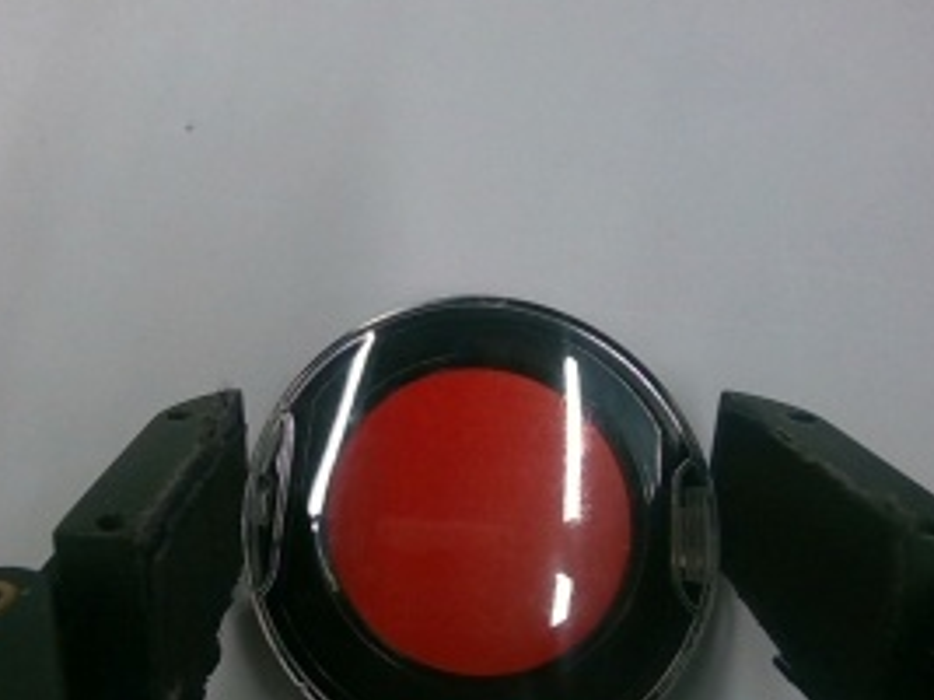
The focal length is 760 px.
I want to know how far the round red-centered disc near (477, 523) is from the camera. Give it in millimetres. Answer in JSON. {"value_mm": 84}
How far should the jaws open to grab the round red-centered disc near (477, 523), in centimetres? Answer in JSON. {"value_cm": 3.4}
